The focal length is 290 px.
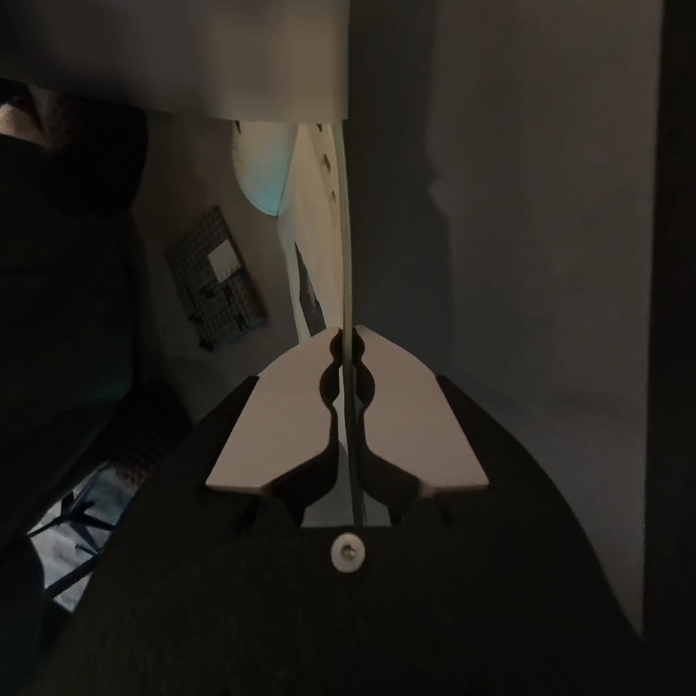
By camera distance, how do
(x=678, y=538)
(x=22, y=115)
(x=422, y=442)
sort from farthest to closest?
1. (x=22, y=115)
2. (x=678, y=538)
3. (x=422, y=442)

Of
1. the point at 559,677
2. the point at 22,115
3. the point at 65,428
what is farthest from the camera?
the point at 22,115

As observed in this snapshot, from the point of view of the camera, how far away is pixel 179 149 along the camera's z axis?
308 mm

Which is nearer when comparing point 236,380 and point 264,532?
point 264,532

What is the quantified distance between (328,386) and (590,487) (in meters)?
0.22

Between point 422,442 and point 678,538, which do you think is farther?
point 678,538

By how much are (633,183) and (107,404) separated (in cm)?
52.9

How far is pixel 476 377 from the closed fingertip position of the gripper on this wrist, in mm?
129

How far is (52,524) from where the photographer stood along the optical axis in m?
1.68

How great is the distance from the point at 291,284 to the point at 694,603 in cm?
36.3

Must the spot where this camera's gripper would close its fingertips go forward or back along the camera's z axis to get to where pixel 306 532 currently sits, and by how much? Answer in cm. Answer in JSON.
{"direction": "back", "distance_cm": 9.2}

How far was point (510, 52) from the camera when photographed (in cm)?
18.6

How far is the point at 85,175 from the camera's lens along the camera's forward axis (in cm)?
35.0

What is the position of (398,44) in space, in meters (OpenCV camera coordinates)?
(0.036, -0.219, 0.211)

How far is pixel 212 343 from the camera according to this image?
32.8 centimetres

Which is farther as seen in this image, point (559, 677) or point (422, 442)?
point (422, 442)

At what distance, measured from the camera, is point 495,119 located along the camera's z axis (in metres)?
0.19

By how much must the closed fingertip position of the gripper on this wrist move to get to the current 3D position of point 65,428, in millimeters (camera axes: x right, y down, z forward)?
(-311, 97, 177)

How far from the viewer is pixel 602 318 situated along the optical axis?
0.19 metres

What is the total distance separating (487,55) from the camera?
0.19m

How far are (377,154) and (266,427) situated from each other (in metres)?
0.23

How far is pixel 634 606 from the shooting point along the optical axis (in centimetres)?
20.3

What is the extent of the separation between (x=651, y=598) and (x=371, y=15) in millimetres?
457

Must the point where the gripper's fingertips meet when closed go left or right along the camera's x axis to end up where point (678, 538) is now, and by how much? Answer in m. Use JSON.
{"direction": "right", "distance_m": 0.212}

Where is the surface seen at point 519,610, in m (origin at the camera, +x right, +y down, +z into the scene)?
(0.025, 0.039, 0.043)

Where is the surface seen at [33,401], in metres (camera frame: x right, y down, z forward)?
(-0.310, 0.052, 0.288)

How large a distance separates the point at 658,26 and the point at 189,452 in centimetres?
30.1
